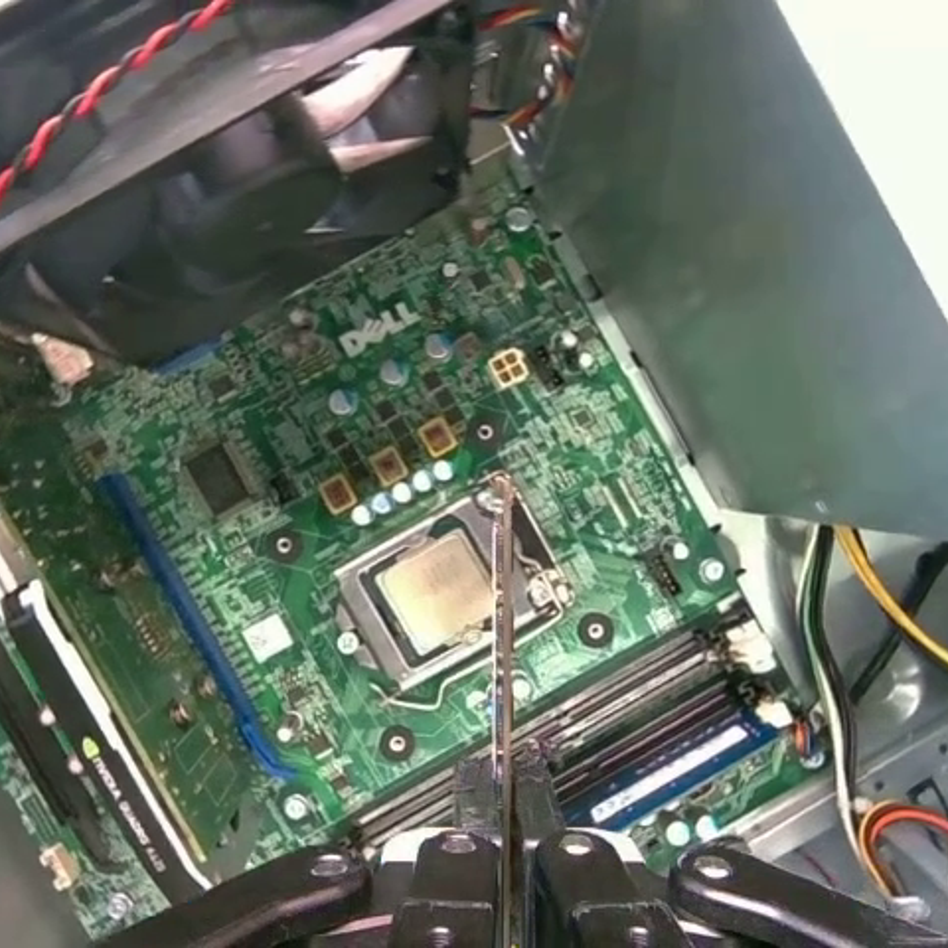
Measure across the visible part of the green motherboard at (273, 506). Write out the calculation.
True size ≈ 18.3 cm
Edge pixels: (59, 622), (605, 328)
Size in pixels = √((605 - 59)² + (622 - 328)²) = 620 px
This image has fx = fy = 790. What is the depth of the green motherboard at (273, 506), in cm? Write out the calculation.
Distance = focal length × true size / size in pixels = 790 × 18.3 / 620 = 23.3 cm
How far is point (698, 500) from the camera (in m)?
0.270
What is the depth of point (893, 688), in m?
0.276
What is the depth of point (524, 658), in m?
0.261
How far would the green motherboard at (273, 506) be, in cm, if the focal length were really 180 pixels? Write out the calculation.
Distance = focal length × true size / size in pixels = 180 × 18.3 / 620 = 5.3 cm
